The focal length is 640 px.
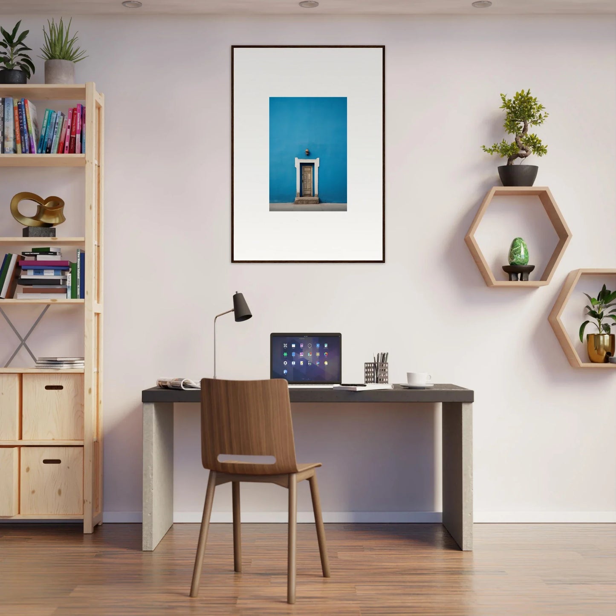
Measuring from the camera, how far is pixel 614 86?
3.73 m

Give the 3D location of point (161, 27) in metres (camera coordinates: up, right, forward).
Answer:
(1.62, -0.85, 3.74)

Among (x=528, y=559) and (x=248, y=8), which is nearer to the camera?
(x=528, y=559)

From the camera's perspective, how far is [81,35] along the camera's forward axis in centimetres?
374

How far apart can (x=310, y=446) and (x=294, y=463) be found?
1176 millimetres

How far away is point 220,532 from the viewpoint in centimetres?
341

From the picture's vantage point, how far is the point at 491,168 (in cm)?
371

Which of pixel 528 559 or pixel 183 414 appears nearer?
pixel 528 559

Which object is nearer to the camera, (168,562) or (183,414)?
(168,562)

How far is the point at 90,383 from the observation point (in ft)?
11.2

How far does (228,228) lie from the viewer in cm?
371

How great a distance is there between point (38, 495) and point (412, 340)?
2190mm

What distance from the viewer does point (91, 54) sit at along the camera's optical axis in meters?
3.73

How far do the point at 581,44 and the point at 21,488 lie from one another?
13.0ft

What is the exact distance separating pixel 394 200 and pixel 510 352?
1097mm

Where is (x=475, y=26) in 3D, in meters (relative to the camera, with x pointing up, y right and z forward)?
(1.63, 0.97, 3.73)

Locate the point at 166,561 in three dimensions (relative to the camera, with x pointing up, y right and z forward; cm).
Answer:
(-115, -64, 292)

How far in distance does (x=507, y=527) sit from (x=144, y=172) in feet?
9.36

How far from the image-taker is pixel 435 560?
2.93 m

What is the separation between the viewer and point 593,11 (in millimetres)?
3688

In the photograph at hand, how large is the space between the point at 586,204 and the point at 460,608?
2411 millimetres
